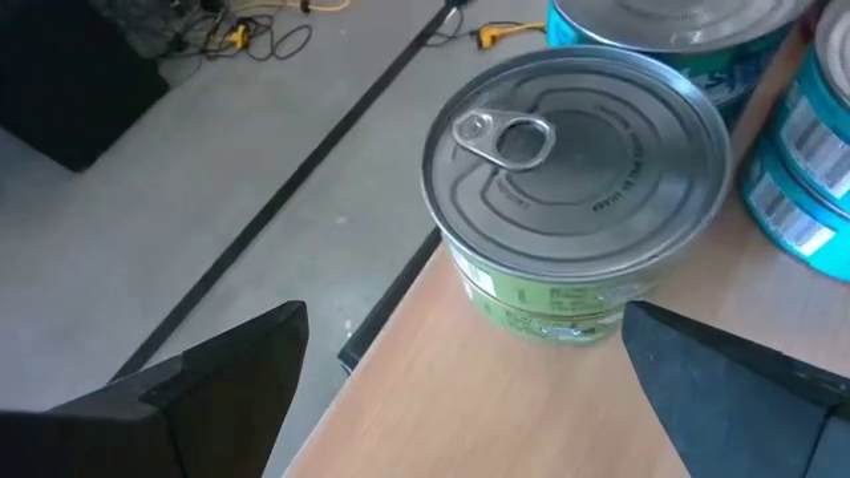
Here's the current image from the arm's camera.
Query: How far is the silver lid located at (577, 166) from the fingertips along the camera's axes (x right, y down, z forward)? Express x, y, z in centimetres as the signed offset from the fingertips to it.
Result: (3.2, -4.1, 1.1)
